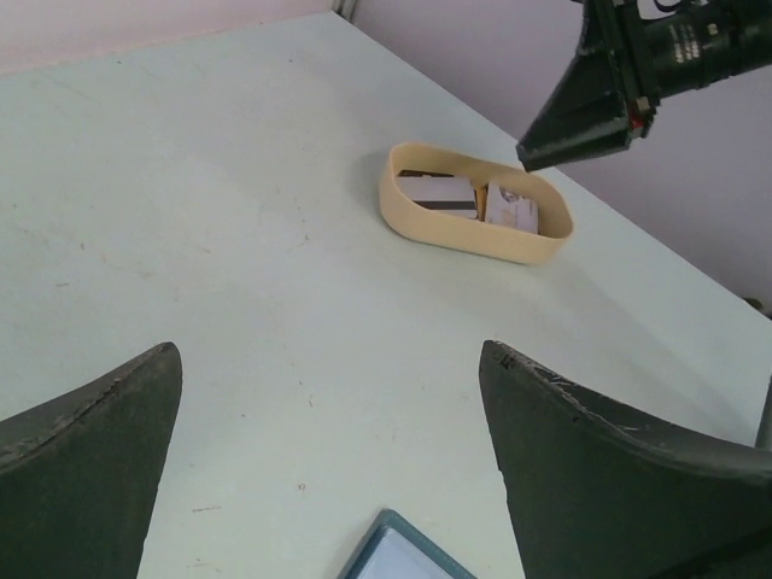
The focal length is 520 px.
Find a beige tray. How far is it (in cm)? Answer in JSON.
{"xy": [427, 226], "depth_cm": 45.9}
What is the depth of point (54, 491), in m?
0.08
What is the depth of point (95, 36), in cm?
52.8
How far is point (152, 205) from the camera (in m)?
0.43
